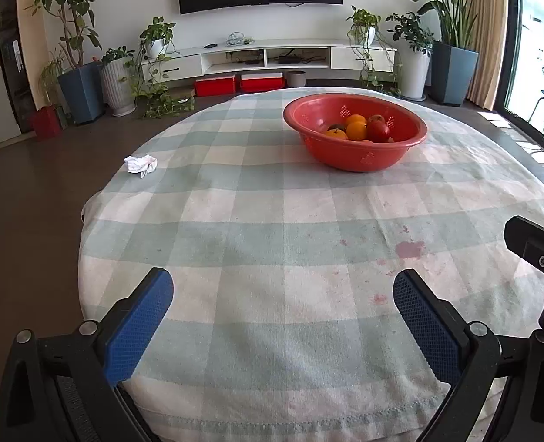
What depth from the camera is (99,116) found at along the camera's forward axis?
85.20 inches

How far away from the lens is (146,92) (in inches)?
76.02

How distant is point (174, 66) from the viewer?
1.87m

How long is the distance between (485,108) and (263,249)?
9.910ft

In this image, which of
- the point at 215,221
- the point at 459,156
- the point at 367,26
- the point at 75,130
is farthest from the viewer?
the point at 75,130

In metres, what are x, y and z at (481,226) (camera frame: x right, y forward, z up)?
(0.255, 0.256, -0.014)

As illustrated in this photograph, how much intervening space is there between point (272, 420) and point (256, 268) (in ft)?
0.45

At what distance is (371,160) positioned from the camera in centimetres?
31.3

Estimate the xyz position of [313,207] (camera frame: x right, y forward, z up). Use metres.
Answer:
(0.047, 0.304, 0.015)

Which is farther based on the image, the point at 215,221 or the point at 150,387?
the point at 215,221

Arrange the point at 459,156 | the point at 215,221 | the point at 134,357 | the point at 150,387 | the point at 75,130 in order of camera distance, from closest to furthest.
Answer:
the point at 134,357 < the point at 150,387 < the point at 215,221 < the point at 459,156 < the point at 75,130

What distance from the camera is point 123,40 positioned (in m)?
1.82

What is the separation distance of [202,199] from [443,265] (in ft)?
0.93

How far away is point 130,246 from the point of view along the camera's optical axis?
0.882 ft

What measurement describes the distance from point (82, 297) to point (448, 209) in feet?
1.41

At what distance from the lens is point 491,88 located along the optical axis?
5.762 ft

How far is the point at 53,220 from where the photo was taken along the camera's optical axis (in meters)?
1.11

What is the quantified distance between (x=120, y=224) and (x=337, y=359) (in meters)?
0.28

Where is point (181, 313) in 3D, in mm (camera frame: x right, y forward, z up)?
(-77, 212, -80)

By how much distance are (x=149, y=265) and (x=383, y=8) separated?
2.65 metres

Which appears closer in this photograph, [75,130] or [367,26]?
[367,26]

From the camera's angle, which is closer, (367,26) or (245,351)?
(245,351)

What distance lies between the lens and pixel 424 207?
0.955ft
